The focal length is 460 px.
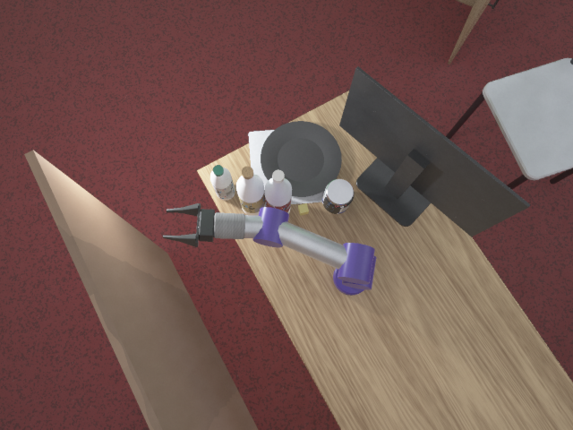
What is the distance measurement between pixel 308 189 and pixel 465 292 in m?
0.561

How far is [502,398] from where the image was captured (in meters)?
1.317

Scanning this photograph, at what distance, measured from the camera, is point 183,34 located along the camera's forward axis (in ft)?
8.105

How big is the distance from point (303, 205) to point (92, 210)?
0.607 meters

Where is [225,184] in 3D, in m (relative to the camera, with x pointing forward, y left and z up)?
(1.318, 0.176, 0.089)

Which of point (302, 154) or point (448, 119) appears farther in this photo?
point (448, 119)

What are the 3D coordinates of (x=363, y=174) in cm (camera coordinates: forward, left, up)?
(147.1, -24.3, 12.9)

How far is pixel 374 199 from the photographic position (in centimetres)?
145.1

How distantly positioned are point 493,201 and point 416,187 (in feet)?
0.882

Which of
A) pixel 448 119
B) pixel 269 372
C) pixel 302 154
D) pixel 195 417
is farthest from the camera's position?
pixel 448 119

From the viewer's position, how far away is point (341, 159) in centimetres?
147.5

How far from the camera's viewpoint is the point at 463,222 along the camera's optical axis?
1.313 m

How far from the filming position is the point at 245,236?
118.4 cm

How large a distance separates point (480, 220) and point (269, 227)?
56.2 centimetres

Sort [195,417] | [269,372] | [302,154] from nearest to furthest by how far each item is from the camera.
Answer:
[195,417]
[302,154]
[269,372]

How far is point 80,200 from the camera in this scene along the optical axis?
111.9cm

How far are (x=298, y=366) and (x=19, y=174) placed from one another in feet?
5.402

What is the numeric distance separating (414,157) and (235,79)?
4.790 feet

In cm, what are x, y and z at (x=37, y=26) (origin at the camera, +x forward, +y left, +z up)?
(246.9, 135.7, 102.6)

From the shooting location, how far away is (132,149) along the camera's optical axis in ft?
7.530

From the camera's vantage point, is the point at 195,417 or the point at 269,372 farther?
the point at 269,372

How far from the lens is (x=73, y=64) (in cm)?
241.2
